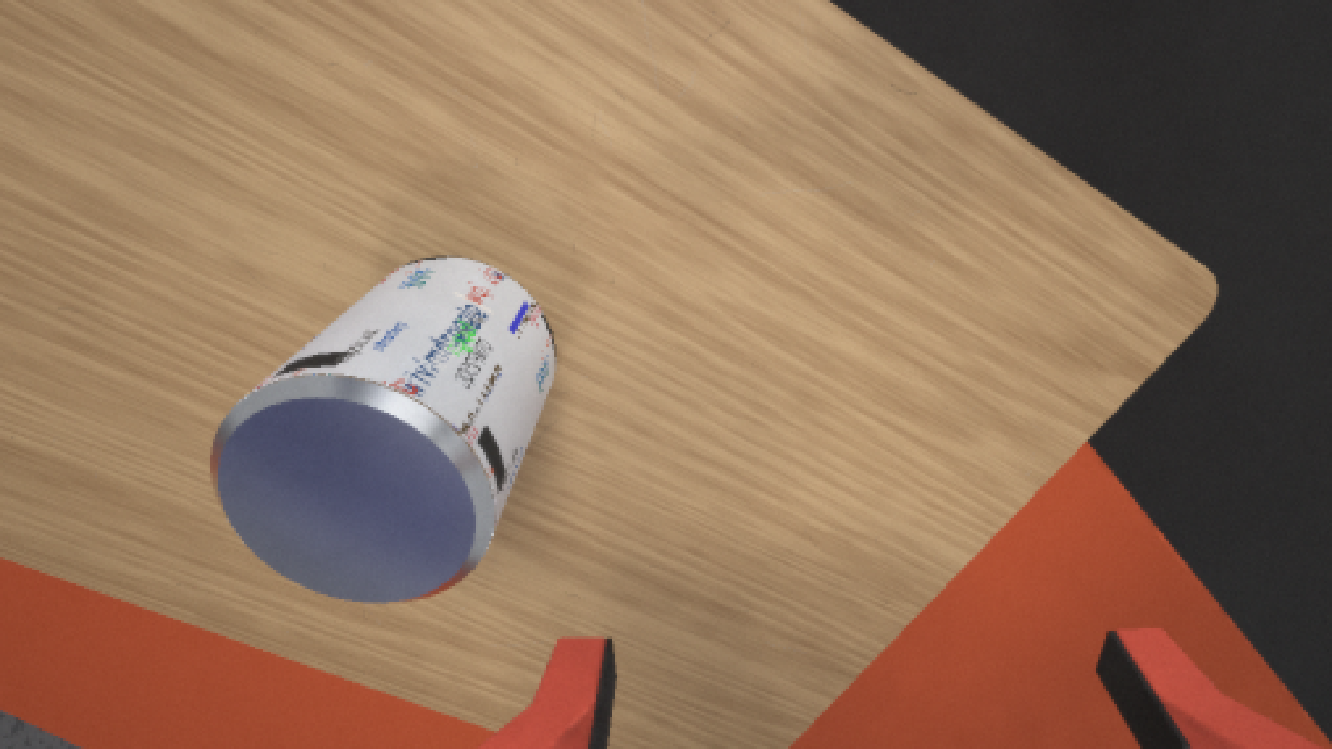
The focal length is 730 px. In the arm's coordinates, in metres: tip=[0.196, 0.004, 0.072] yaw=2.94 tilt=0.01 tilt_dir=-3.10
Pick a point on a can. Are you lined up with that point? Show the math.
Can: at (390, 434)
Going straight down, the gripper lands at: (774, 332)
Offset right in the picture ≈ -0.106 m
Offset up in the picture ≈ 0.020 m (as if seen from straight overhead; perspective puts the point's pixel below the landing spot)
Picture right, in the arm's axes = (cos(yaw), sin(yaw)) = (cos(2.94), sin(2.94)) = (-0.980, 0.200)
Picture up, in the arm's axes = (-sin(yaw), cos(yaw)) = (-0.200, -0.980)
Move = offset right × picture right + offset up × picture up = -0.106 × (-0.980, 0.200) + 0.020 × (-0.200, -0.980) = (0.100, -0.041) m
New position = tip + move = (0.196, 0.004) + (0.100, -0.041) = (0.296, -0.037) m
Distance to move = √(0.100² + (-0.041)²) = 0.108 m
Lined up (within 0.02 m)? 0.108 ≥ 0.02, so no
